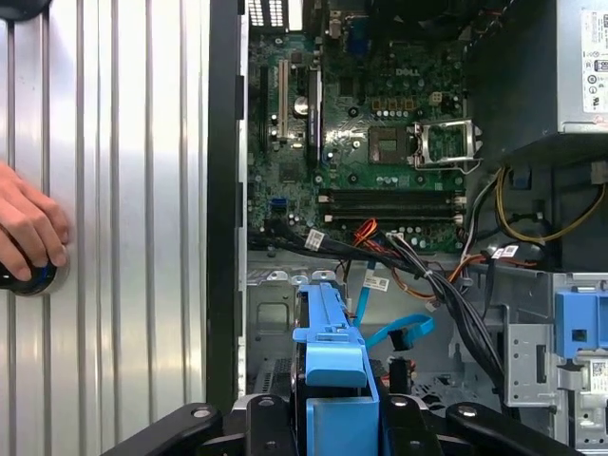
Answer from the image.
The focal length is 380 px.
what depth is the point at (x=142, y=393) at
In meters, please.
Maybe 0.430m.
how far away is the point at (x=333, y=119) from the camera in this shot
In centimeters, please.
That's 41.9cm.
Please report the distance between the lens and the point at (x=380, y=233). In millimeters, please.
The depth is 377mm.
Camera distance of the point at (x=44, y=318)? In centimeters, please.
Around 42.8cm.
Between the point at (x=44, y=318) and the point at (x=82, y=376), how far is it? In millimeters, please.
79mm
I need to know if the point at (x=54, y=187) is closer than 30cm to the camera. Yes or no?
No
